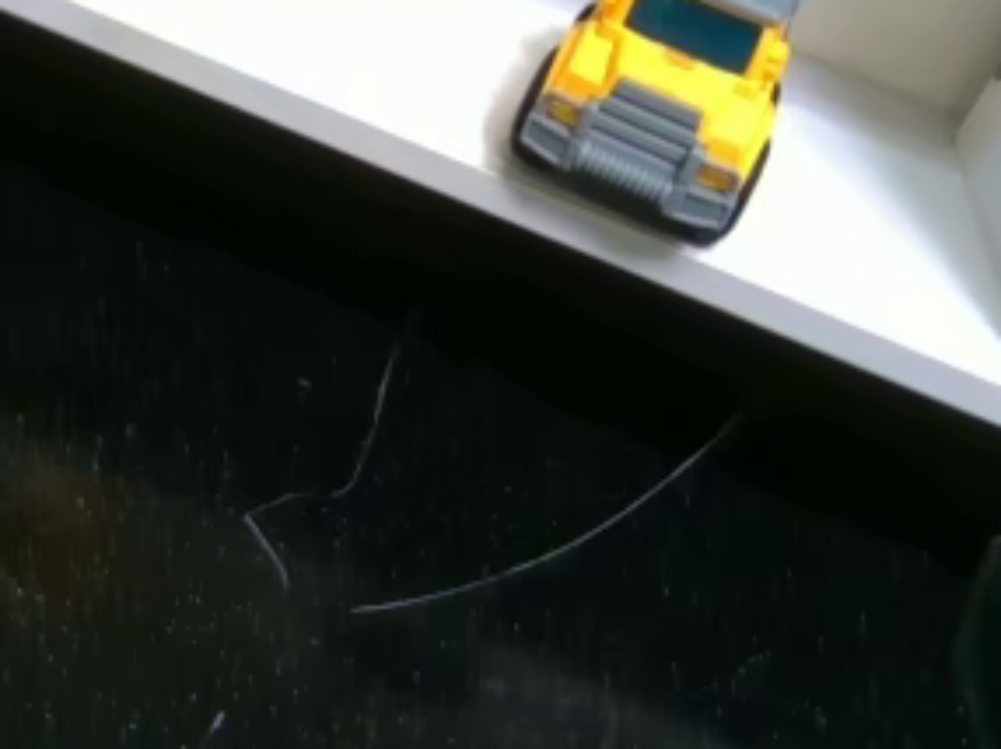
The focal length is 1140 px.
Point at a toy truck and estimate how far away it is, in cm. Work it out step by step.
Location: (649, 110)
Edge pixels: (586, 7), (777, 102)
Apparent size = sqrt((777 - 586)^2 + (102 - 7)^2) = 213 px
Physical size: about 5.4 cm
Depth = focal length * physical size / apparent size = 1140 * 5.4 / 213 = 28.9 cm
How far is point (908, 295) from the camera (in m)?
0.318
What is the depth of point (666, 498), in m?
0.365
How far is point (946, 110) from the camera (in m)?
0.456
